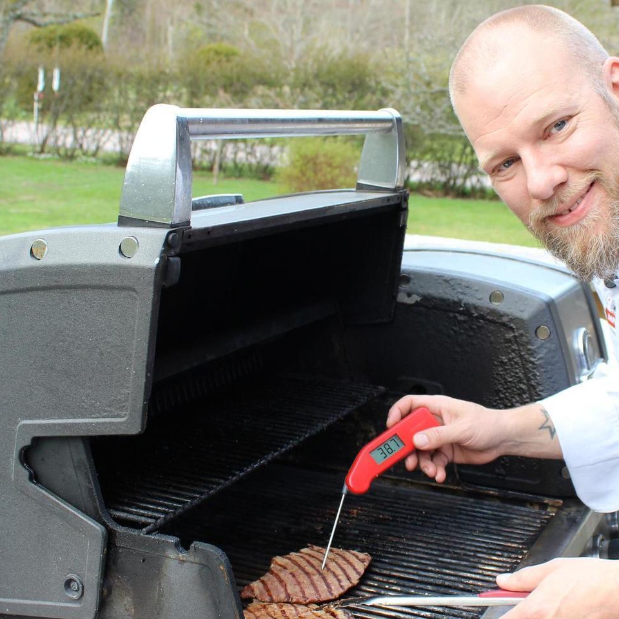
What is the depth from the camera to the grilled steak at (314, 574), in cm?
202.5
